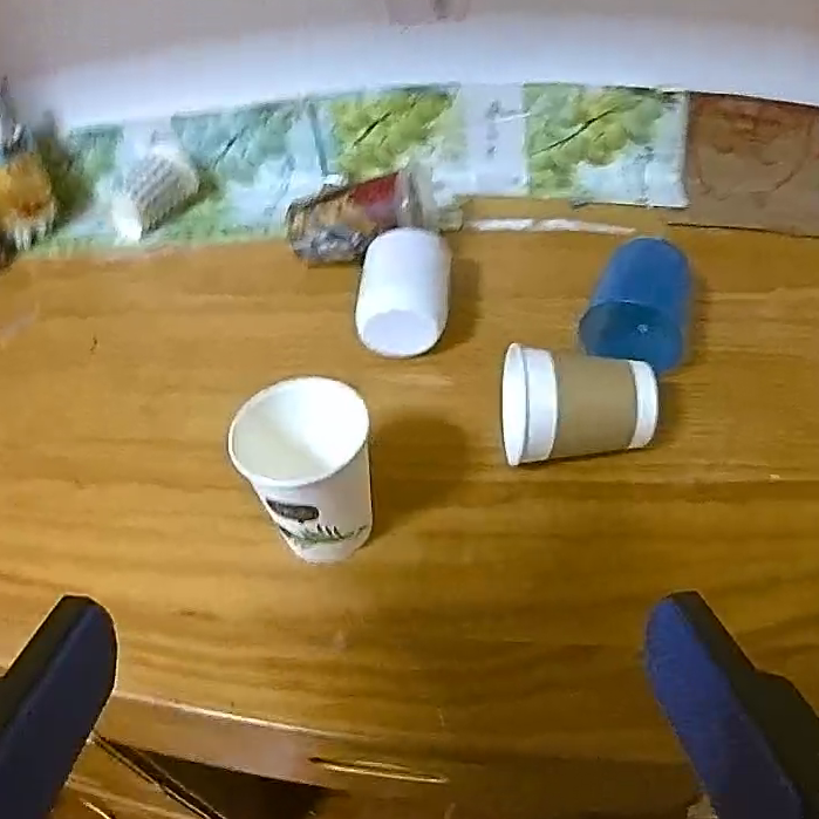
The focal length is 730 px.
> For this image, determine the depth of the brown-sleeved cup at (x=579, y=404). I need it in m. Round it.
0.40 meters
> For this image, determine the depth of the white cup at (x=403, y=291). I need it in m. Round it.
0.50 meters
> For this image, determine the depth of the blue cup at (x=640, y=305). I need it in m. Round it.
0.45 meters
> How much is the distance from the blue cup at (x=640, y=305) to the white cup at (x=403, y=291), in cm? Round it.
16 centimeters
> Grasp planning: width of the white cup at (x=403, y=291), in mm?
65 millimeters
